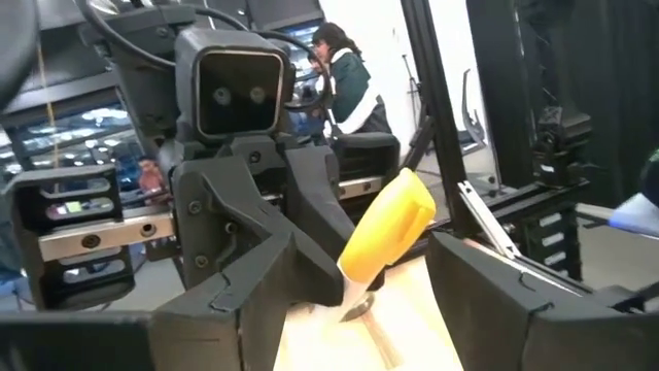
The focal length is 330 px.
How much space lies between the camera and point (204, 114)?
16.1cm

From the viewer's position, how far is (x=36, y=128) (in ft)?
12.270

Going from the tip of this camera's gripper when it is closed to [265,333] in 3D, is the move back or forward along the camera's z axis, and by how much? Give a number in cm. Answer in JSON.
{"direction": "back", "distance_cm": 3.4}

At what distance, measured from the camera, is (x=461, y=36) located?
2867 millimetres

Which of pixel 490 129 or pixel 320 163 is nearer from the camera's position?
pixel 320 163

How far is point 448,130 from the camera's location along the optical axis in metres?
0.569

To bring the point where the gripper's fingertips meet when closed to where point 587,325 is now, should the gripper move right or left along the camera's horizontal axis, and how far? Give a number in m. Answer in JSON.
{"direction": "right", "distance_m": 0.027}

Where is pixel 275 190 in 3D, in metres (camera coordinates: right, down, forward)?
(-0.029, 0.001, 0.170)

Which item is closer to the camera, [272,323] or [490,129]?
[272,323]

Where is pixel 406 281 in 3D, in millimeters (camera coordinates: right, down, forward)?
(121, 152, 543)

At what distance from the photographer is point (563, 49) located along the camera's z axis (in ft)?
2.020

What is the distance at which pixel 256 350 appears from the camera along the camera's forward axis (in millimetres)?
71

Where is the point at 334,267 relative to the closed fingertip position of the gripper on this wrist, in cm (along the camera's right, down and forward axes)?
(-0.9, 0.8, 0.6)

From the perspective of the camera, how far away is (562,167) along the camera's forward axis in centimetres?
64.4

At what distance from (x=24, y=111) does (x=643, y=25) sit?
5.450 metres

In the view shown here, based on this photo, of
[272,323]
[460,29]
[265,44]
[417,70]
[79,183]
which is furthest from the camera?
[460,29]

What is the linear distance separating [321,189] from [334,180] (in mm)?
18

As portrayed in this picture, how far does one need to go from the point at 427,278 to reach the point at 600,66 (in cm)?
203.6

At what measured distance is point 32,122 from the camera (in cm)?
372.9

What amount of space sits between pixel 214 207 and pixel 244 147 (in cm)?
3.7

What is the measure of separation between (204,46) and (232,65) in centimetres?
1.4

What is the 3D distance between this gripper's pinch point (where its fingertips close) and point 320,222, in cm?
3.3

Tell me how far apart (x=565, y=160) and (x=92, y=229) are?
0.753 m

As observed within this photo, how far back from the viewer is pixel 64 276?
0.137 m

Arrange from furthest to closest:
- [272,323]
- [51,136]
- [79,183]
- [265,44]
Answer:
1. [51,136]
2. [265,44]
3. [79,183]
4. [272,323]

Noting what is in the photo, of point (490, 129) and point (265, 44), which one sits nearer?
point (265, 44)

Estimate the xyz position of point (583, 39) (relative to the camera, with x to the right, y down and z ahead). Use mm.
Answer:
(1418, -839, 1856)
